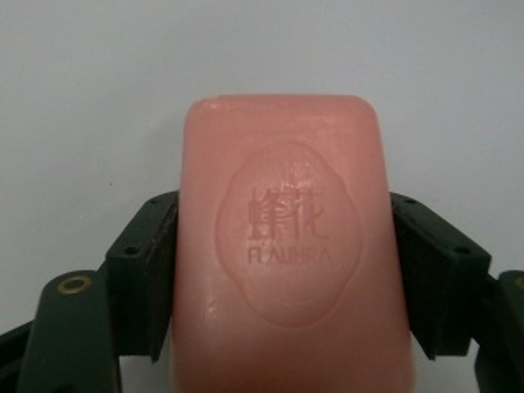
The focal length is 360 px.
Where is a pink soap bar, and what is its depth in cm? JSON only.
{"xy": [290, 316], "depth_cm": 6.5}
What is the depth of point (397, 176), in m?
0.113
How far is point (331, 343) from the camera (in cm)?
6.4
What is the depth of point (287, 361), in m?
0.064
